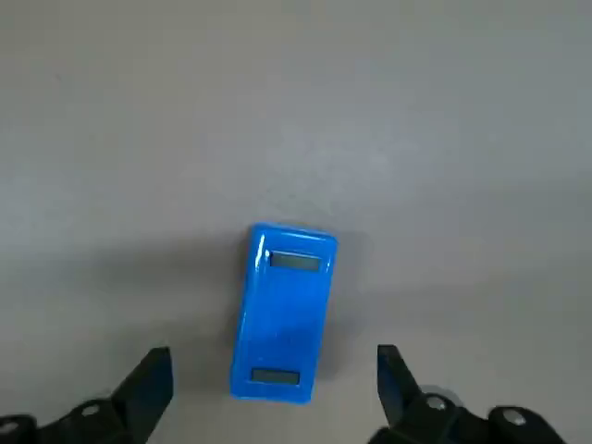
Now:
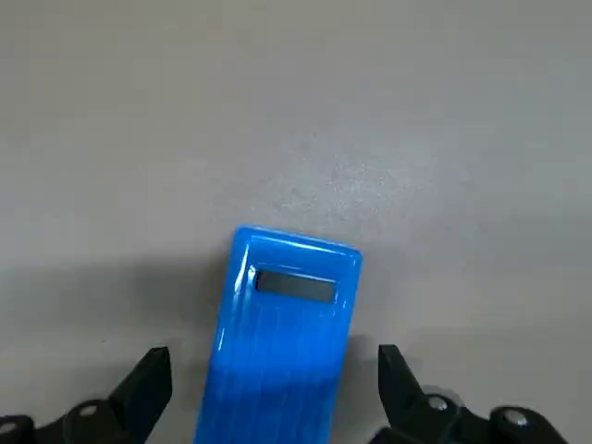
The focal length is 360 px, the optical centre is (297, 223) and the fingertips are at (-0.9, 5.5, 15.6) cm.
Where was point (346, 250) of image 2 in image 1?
[327, 237]
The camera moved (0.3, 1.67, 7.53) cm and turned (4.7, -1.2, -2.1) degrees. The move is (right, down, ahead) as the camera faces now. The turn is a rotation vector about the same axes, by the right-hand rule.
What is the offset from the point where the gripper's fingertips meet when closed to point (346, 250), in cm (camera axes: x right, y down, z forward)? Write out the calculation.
In image 1: (327, 237)
Lens distortion: small
With the camera's turn undone = (327, 237) rotated by (-4.7, 1.2, 2.1) degrees = (334, 268)
Parallax in y = 268 - 250 = 18 px
Pixels from centre = 268 - 223 = 45 px
Depth = (focal length * move down - pixels from centre * move ahead) / parallax = (360 * 1.67 - 45 * 7.53) / 18 = (601.2 - 338.85) / 18 = 262.35 / 18 = 14.6 cm
Right of the camera = (x - centre x) * depth / focal length = (346 - 297) * 14.6 / 360 = 2.0 cm
Down from the camera = (y - centre y) * depth / focal length = (250 - 223) * 14.6 / 360 = 1.1 cm
From the fingertips = (right, down, depth) - fingertips = (2.0, 1.1, 14.6) - (-0.9, 5.5, 15.6) = (2.9, -4.4, -1.0) cm
Between the fingers? no
